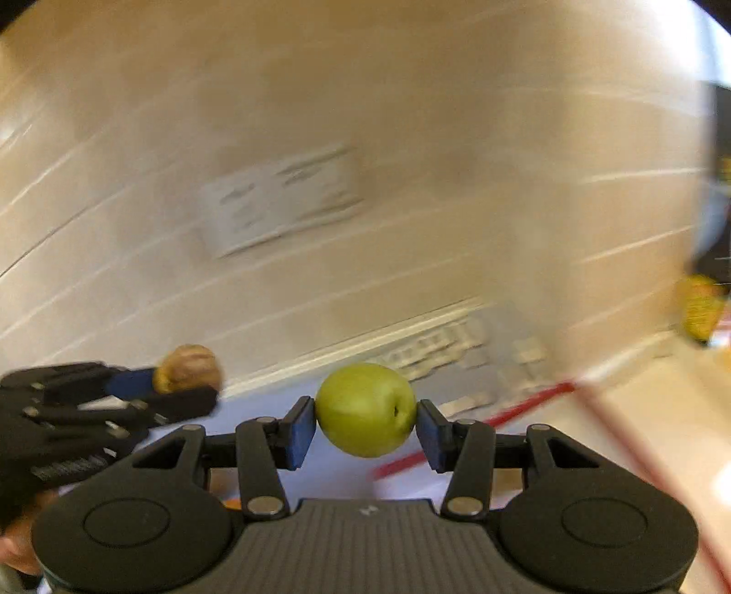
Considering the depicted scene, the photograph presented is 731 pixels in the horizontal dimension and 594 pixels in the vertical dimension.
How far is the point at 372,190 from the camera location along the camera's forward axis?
388mm

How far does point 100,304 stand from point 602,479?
0.520 m

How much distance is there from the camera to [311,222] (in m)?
0.390

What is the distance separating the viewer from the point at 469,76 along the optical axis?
0.951 ft

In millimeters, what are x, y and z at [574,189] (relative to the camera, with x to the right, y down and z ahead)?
(173, -114, 233)

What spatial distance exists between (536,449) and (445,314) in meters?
0.398

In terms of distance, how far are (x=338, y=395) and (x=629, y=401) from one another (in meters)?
0.412

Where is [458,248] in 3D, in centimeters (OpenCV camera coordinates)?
(12.6, -10.7, 46.0)

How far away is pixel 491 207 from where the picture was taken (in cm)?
37.5

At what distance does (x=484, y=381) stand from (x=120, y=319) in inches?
19.09

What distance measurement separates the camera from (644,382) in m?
0.351

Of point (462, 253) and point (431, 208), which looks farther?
point (462, 253)

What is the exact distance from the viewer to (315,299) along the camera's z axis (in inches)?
17.70

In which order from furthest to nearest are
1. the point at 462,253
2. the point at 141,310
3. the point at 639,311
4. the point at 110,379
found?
the point at 462,253, the point at 141,310, the point at 639,311, the point at 110,379

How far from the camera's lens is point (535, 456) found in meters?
0.072

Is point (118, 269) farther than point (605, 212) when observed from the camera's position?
Yes

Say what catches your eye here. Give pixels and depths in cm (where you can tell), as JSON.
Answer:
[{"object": "orange", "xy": [230, 502]}, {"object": "melon", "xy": [187, 368]}, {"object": "green apple", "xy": [364, 410], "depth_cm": 12.4}, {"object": "red-edged box", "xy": [539, 397], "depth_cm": 31.2}]

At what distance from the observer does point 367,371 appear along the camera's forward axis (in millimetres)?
135
